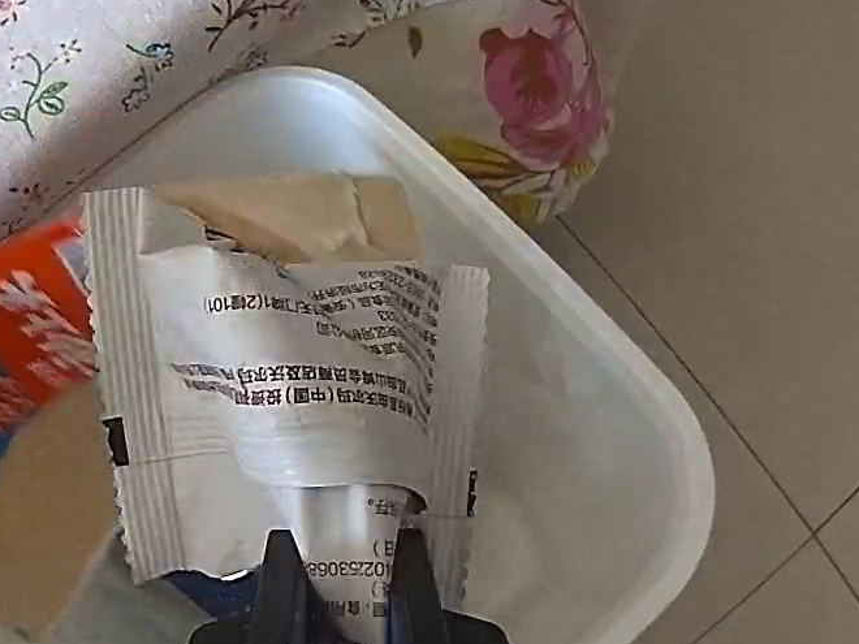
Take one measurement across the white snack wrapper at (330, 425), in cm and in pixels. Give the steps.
Actual span ≈ 6.1 cm
Opposite edges: (104, 406), (473, 437)
Span in pixels = √((473 − 104)² + (437 − 406)²) = 370 px
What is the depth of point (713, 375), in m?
0.477
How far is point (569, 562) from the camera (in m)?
0.251
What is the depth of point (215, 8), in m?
0.228
